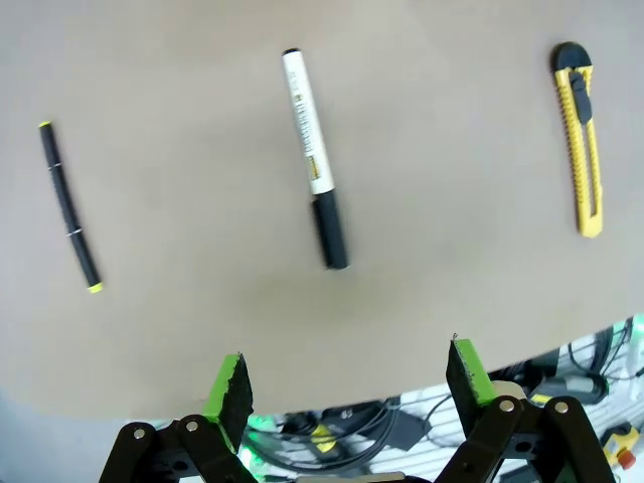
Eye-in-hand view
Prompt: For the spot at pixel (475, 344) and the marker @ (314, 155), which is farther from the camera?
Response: The spot at pixel (475, 344)

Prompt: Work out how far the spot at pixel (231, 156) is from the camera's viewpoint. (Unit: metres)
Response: About 0.22 metres

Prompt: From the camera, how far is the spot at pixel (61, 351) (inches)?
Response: About 10 inches

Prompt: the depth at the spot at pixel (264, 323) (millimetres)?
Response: About 253 millimetres

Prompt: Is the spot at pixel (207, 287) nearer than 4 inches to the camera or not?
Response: No

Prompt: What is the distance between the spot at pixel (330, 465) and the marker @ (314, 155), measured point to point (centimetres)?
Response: About 43 centimetres

